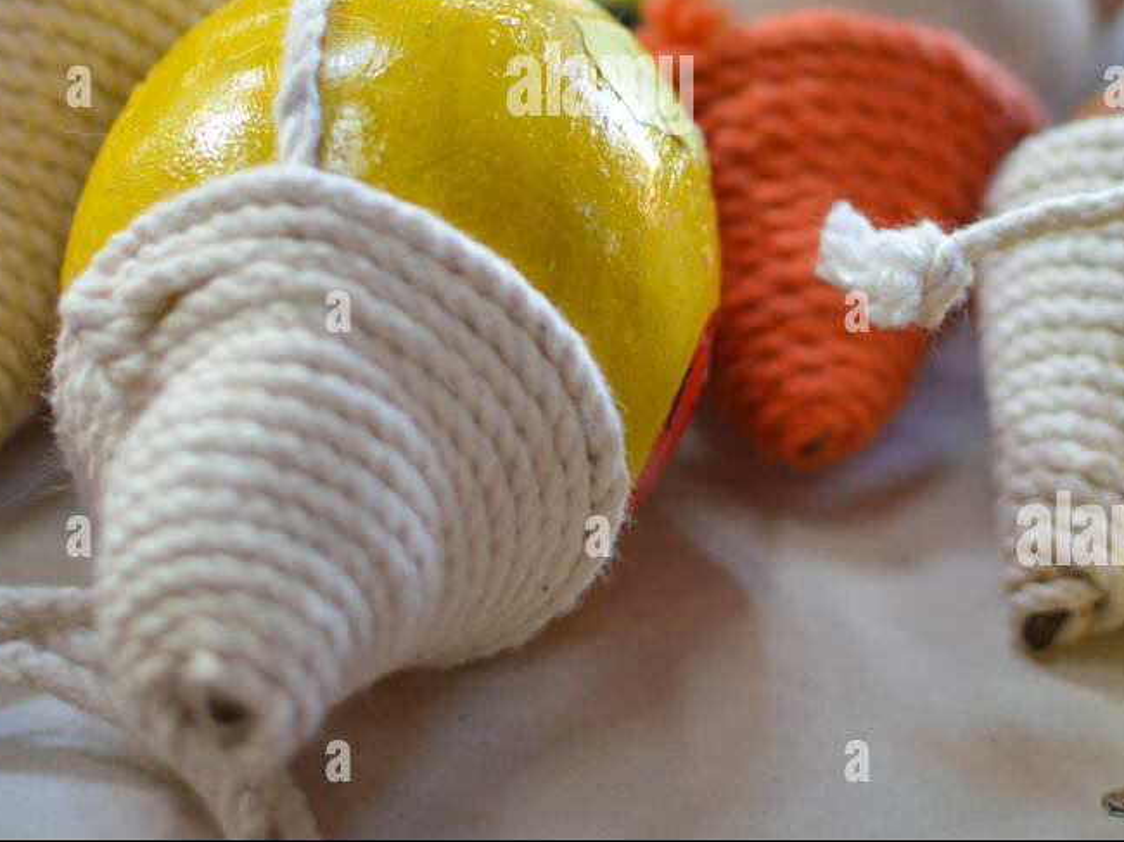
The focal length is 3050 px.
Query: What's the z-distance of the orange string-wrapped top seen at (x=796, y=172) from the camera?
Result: 30.7 cm
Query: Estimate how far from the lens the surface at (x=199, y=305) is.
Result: 25.1 cm
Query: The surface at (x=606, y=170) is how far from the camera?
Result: 26.7 cm
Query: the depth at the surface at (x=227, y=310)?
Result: 25.1 cm
